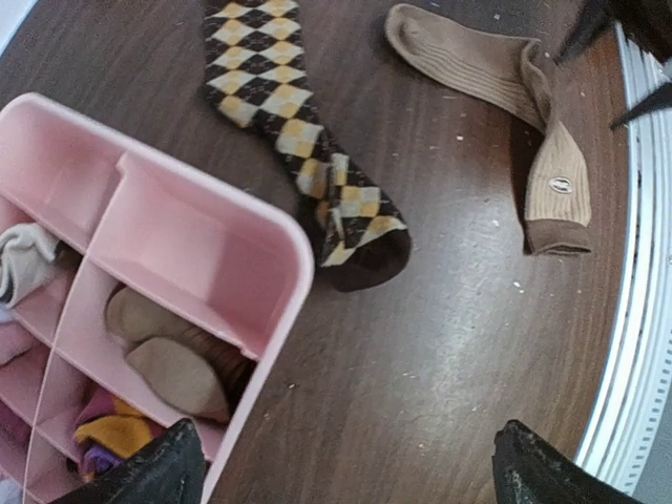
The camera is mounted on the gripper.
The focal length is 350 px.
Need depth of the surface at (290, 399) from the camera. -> roughly 22.9 cm
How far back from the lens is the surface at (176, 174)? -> roughly 15.3 cm
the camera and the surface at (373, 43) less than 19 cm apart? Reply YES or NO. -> NO
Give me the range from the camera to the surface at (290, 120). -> roughly 22.2 cm
